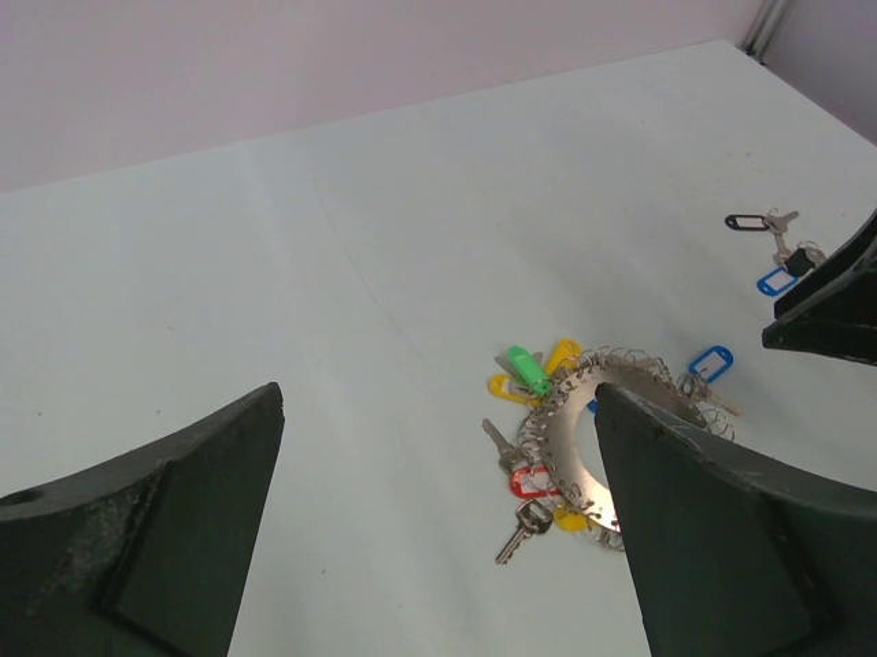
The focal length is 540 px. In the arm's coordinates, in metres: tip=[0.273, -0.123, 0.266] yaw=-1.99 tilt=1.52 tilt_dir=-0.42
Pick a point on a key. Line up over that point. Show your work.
Key: at (535, 519)
Where the gripper would land: (426, 589)
Error right in the picture ≈ 0.078 m
Error up in the picture ≈ 0.047 m
Picture right, in the arm's axes = (cos(yaw), sin(yaw)) = (cos(-1.99), sin(-1.99)) = (-0.407, -0.913)
Picture up, in the arm's axes = (-sin(yaw), cos(yaw)) = (0.913, -0.407)
Move = error right · picture right + error up · picture up = 0.078 · (-0.407, -0.913) + 0.047 · (0.913, -0.407) = (0.011, -0.090) m
Target = tip + move = (0.273, -0.123) + (0.011, -0.090) = (0.284, -0.213) m
Distance to move = √(0.011² + (-0.090)²) = 0.091 m
Lined up to begin with (within 0.02 m)? 0.091 ≥ 0.02, so no
